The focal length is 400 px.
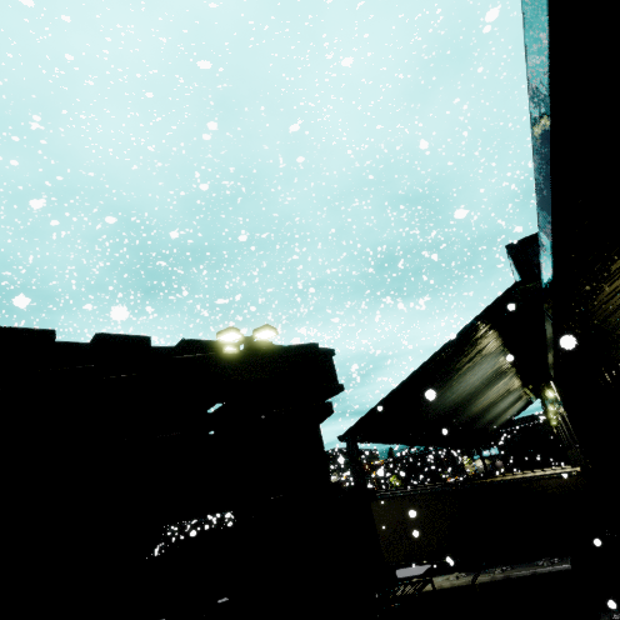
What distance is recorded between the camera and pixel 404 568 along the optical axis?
21871 mm

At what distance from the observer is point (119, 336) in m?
1.43

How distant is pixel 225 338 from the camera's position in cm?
1448

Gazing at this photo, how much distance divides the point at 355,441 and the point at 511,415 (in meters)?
21.4

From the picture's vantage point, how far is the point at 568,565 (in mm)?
7667

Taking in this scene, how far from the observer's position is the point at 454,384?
13755mm

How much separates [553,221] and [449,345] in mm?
8317

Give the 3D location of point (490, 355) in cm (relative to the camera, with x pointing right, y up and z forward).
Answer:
(638, -160, 1365)

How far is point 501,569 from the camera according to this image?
27.8 ft

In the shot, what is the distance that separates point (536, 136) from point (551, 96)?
1.37 feet

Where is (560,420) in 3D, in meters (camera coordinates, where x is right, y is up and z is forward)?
(11.43, -5.02, 17.50)

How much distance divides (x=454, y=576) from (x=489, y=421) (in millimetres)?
17501

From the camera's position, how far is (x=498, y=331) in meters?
12.2

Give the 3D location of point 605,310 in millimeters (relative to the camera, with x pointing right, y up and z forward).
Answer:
(5030, -12, 6409)

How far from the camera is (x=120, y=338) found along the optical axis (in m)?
1.43

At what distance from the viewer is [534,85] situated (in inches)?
78.0
